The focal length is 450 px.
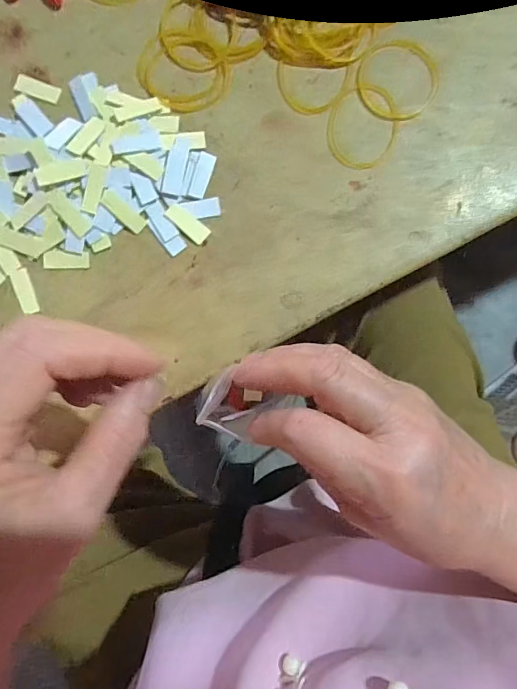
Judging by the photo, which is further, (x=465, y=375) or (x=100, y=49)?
(x=465, y=375)

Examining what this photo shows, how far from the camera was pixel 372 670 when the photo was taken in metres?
0.230

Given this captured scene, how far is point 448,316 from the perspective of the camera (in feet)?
1.295

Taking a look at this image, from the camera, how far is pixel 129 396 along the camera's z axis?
178 mm

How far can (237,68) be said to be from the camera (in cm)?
27.8

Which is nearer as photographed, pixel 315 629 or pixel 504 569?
pixel 504 569

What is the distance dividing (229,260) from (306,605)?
0.220 meters

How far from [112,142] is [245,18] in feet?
0.366

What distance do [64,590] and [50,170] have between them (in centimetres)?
34.7

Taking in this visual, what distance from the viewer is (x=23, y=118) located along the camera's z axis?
0.273m

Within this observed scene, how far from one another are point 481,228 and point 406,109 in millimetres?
85

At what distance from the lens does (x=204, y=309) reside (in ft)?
0.891

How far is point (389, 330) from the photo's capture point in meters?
0.384

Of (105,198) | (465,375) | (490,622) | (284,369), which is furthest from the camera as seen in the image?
(465,375)

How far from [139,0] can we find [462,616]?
1.331 ft

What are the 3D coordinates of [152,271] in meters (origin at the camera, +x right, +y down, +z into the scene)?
(-0.065, -0.044, 0.274)

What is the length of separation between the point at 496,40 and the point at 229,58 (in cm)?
16.4

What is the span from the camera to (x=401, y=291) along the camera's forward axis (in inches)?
15.07

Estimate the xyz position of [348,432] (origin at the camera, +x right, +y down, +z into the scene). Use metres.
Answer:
(0.038, 0.037, 0.189)

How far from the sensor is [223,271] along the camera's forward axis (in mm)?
273

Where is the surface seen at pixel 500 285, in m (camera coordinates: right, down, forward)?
(0.513, -0.126, 0.956)

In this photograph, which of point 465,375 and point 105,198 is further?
point 465,375

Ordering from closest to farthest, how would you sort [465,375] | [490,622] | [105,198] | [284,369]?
[284,369] → [490,622] → [105,198] → [465,375]
